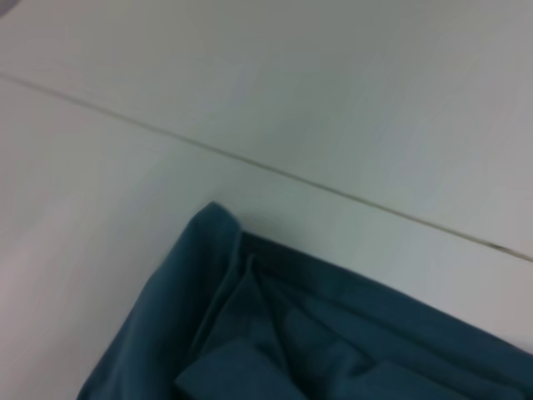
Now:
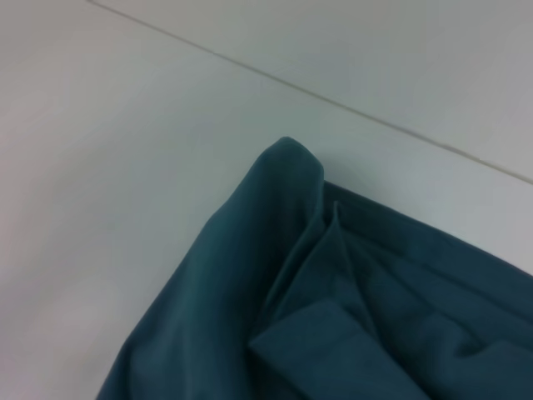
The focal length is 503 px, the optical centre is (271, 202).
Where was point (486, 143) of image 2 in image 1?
[386, 190]
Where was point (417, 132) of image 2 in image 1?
[330, 185]
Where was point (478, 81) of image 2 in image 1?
[380, 135]
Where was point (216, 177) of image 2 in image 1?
[160, 238]
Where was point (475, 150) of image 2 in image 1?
[377, 197]
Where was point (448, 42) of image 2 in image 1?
[356, 103]
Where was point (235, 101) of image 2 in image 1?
[177, 167]
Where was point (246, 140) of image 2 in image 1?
[186, 202]
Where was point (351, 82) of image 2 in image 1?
[275, 144]
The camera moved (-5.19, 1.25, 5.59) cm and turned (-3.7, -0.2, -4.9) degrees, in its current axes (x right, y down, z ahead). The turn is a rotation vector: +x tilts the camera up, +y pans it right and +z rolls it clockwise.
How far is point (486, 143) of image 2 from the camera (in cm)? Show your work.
Match in image 1: (386, 190)
Lens distortion: small
With the camera's turn undone = (386, 190) rotated by (3.7, 0.2, 4.9) degrees = (390, 167)
Parallax in x = 390 − 486 = -96 px
Pixels from centre = 390 − 271 = 119 px
Depth = (focal length × move right − pixels from centre × move ahead) / parallax = (503 × (-5.19) − 119 × 5.59) / (-96) = (-2610.57 − 665.21) / (-96) = -3275.78 / (-96) = 34.1 cm
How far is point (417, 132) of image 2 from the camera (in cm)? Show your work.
Match in image 1: (330, 185)
Lens distortion: small
With the camera's turn undone = (330, 185) rotated by (3.7, 0.2, 4.9) degrees = (335, 158)
Parallax in x = 335 − 417 = -82 px
Pixels from centre = 335 − 271 = 64 px
Depth = (focal length × move right − pixels from centre × move ahead) / parallax = (503 × (-5.19) − 64 × 5.59) / (-82) = (-2610.57 − 357.76) / (-82) = -2968.33 / (-82) = 36.2 cm
